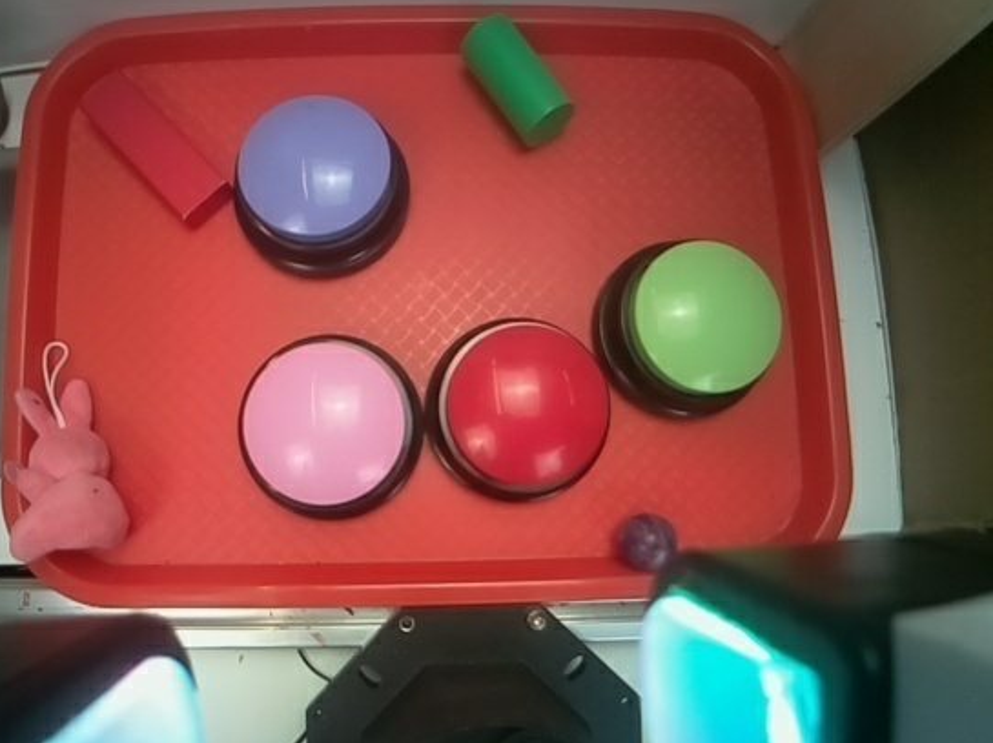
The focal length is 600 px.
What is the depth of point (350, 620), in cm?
29.2
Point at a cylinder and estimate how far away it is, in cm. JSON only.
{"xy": [518, 75], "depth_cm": 28.5}
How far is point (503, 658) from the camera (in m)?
0.28
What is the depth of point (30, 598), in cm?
29.2
